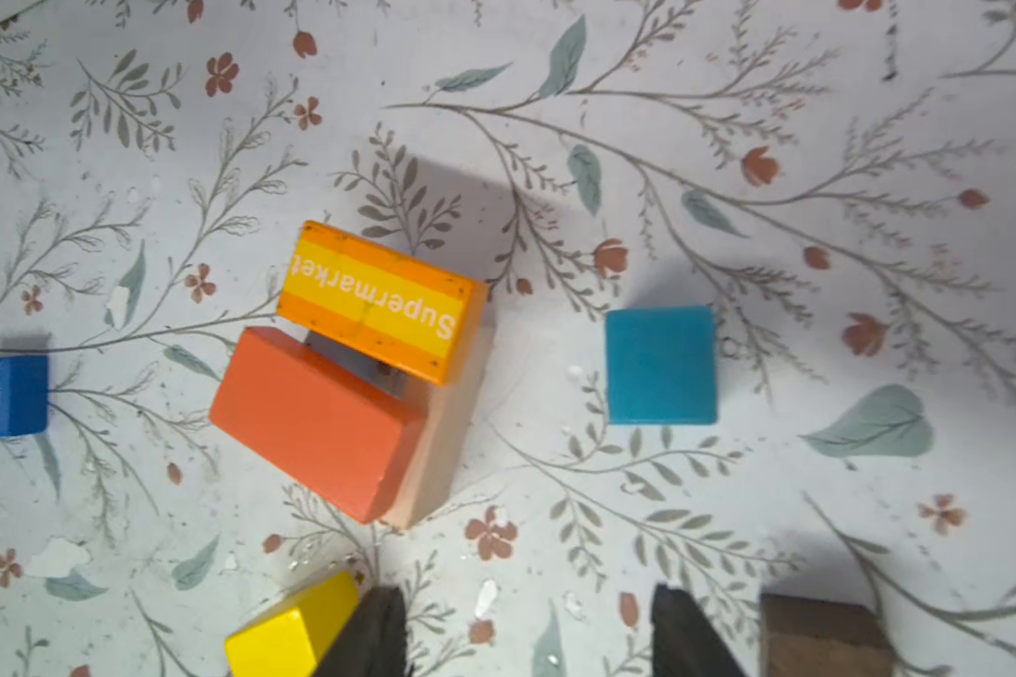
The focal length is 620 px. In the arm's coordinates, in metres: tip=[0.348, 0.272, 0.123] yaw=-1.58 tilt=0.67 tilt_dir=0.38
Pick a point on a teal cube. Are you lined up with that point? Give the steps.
Teal cube: pixel (661, 366)
Going straight down, the gripper lands at: (618, 490)
Gap right in the image ≈ 0.017 m
Gap up in the image ≈ 0.036 m
Image right, in the arm's axes = (cos(yaw), sin(yaw)) = (cos(-1.58), sin(-1.58)) = (-0.009, -1.000)
Image up, in the arm's axes = (-sin(yaw), cos(yaw)) = (1.000, -0.009)
Move = gap right * image right + gap up * image up = 0.017 * (-0.009, -1.000) + 0.036 * (1.000, -0.009) = (0.036, -0.017) m
New position = tip + move = (0.348, 0.272) + (0.036, -0.017) = (0.384, 0.255) m
Length of the move = sqrt(0.036^2 + (-0.017)^2) = 0.040 m
Lined up (within 0.02 m)? 0.040 >= 0.02, so no
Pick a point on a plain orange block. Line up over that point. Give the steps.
Plain orange block: pixel (320, 418)
Going straight down, the gripper lands at: (618, 490)
Gap right in the image ≈ -0.078 m
Gap up in the image ≈ 0.022 m
Image right, in the arm's axes = (cos(yaw), sin(yaw)) = (cos(-1.58), sin(-1.58)) = (-0.009, -1.000)
Image up, in the arm's axes = (-sin(yaw), cos(yaw)) = (1.000, -0.009)
Move = gap right * image right + gap up * image up = -0.078 * (-0.009, -1.000) + 0.022 * (1.000, -0.009) = (0.023, 0.078) m
New position = tip + move = (0.348, 0.272) + (0.023, 0.078) = (0.371, 0.350) m
Length of the move = sqrt(0.023^2 + 0.078^2) = 0.081 m
Lined up to begin with (within 0.02 m)? 0.081 >= 0.02, so no
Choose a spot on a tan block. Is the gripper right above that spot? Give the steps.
Tan block: pixel (449, 423)
Going straight down, the gripper lands at: (618, 490)
Gap right in the image ≈ -0.049 m
Gap up in the image ≈ 0.020 m
Image right, in the arm's axes = (cos(yaw), sin(yaw)) = (cos(-1.58), sin(-1.58)) = (-0.009, -1.000)
Image up, in the arm's axes = (-sin(yaw), cos(yaw)) = (1.000, -0.009)
Move = gap right * image right + gap up * image up = -0.049 * (-0.009, -1.000) + 0.020 * (1.000, -0.009) = (0.020, 0.049) m
New position = tip + move = (0.348, 0.272) + (0.020, 0.049) = (0.368, 0.321) m
Length of the move = sqrt(0.020^2 + 0.049^2) = 0.053 m
Lined up (within 0.02 m)? 0.053 >= 0.02, so no
